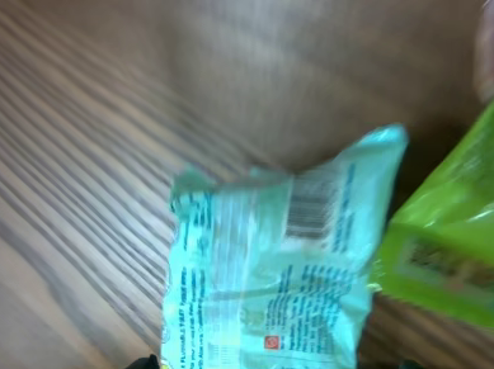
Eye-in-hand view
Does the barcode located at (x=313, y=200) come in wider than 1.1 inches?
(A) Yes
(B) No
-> B
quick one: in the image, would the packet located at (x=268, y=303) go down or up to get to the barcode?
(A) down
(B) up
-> B
